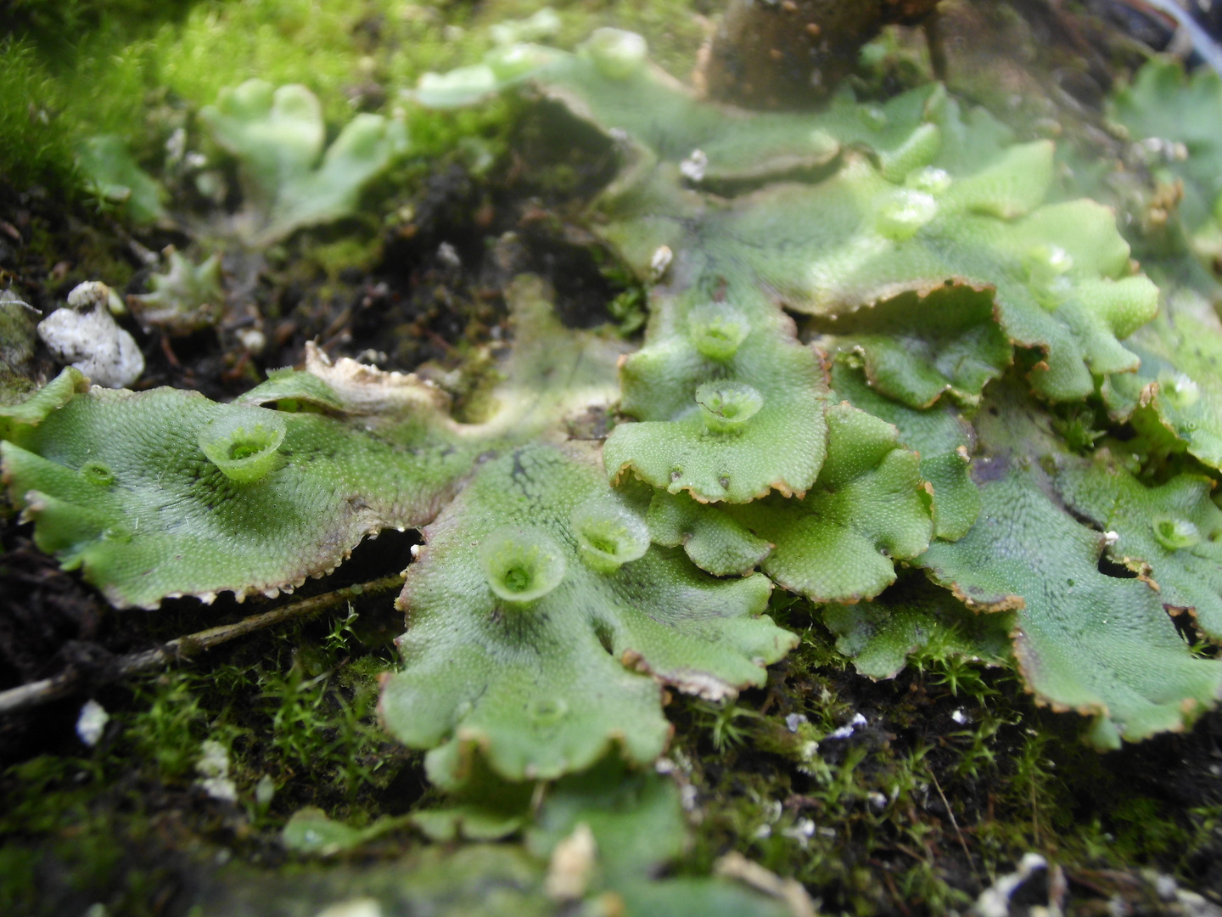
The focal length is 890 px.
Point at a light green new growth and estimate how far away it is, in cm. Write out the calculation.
Position in the image: (294, 155)
Endpoints: (202, 119), (375, 175)
Apparent size = √((375 − 202)² + (175 − 119)²) = 182 px
Actual size ≈ 1.7 cm
Depth = focal length × actual size / apparent size = 890 × 1.7 / 182 = 8.3 cm
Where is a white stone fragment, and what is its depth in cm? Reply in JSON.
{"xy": [93, 338], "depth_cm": 6.7}
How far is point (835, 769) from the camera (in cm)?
5.5
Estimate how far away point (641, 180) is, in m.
0.076
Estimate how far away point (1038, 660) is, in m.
0.056
